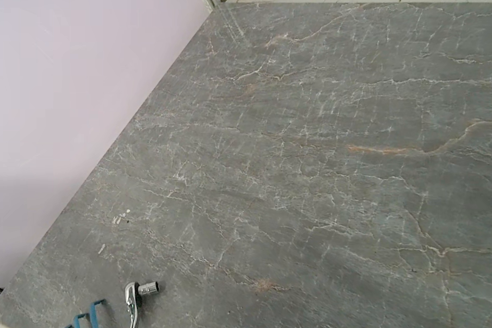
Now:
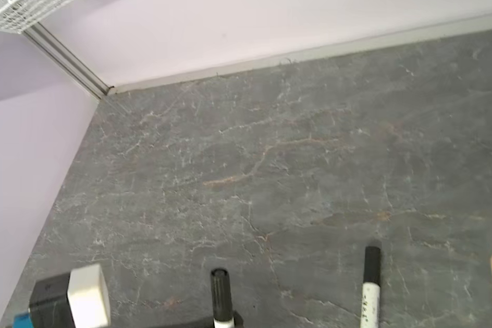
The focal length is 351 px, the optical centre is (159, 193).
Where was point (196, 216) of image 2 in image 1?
[327, 186]
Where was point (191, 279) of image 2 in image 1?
[302, 267]
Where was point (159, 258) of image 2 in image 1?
[258, 224]
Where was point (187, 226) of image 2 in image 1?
[311, 195]
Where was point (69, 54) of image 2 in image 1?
out of view
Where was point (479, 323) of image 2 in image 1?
out of view
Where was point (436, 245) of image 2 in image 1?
out of view
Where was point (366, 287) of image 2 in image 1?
out of view
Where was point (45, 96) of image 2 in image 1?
out of view
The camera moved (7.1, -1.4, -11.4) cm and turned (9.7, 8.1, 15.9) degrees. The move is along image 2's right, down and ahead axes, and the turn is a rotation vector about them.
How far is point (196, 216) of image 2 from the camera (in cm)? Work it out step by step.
Match in image 1: (327, 186)
Lens distortion: small
Corrected for the turn = (327, 186) rotated by (-9.7, -8.1, -15.9) degrees = (270, 207)
Shift in x = 270 − 196 = 74 px
Pixels from centre = 270 − 159 = 111 px
Depth = (focal length × move right − pixels from centre × move ahead) / shift = (351 × 7.1 − 111 × (-11.4)) / 74 = (2492.1 − (-1265.4)) / 74 = 3757.5 / 74 = 50.8 cm
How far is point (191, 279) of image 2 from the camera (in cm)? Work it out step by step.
Match in image 1: (302, 267)
Lens distortion: small, but non-square pixels can throw off triangulation
Estimated depth ≈ 46.8 cm
